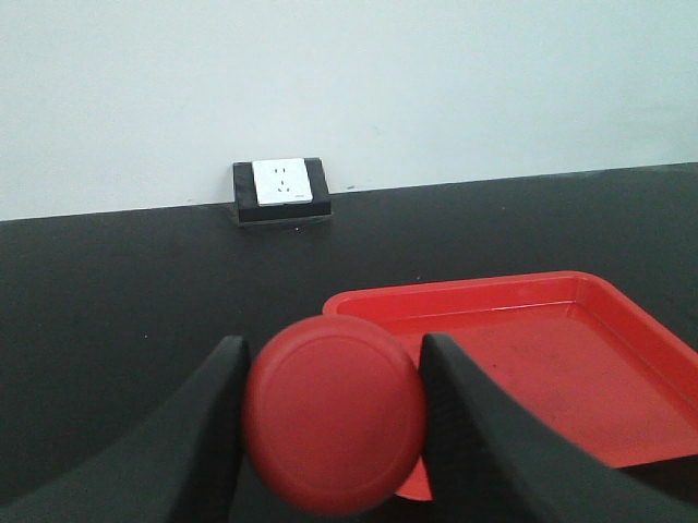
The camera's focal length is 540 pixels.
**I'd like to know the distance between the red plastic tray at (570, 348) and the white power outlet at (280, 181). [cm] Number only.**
49.0

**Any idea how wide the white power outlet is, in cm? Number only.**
8.5

